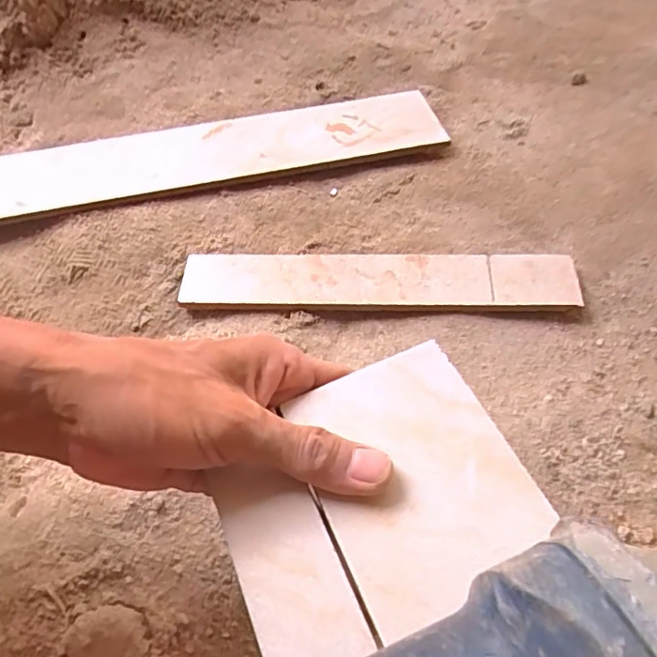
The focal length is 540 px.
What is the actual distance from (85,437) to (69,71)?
481mm

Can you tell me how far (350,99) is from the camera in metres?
0.525

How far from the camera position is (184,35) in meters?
0.580

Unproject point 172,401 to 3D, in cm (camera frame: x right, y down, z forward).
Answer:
(-6.2, 2.9, 21.5)

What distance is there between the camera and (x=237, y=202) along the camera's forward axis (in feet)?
1.478

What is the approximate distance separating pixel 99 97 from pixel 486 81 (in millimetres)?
396

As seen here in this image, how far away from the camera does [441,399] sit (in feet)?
0.831

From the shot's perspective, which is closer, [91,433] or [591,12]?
[91,433]

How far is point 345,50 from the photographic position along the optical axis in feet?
1.917

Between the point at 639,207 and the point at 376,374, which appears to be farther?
the point at 639,207

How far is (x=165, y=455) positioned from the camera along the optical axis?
21.3 cm

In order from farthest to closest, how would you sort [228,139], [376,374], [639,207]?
[228,139], [639,207], [376,374]

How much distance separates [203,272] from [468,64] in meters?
0.393

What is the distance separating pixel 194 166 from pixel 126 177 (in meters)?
0.063

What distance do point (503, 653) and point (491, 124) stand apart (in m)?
0.490

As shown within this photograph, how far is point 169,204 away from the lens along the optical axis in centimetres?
45.0

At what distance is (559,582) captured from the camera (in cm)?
12.6

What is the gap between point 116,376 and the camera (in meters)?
0.215

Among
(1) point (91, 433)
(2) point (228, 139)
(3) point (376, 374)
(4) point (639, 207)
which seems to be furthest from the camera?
(2) point (228, 139)

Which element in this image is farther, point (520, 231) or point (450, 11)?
point (450, 11)

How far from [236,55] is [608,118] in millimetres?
380

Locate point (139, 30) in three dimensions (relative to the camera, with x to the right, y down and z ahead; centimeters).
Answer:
(-19.9, -31.4, 57.0)

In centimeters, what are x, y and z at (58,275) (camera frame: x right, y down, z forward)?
(-20.7, -4.1, 41.5)
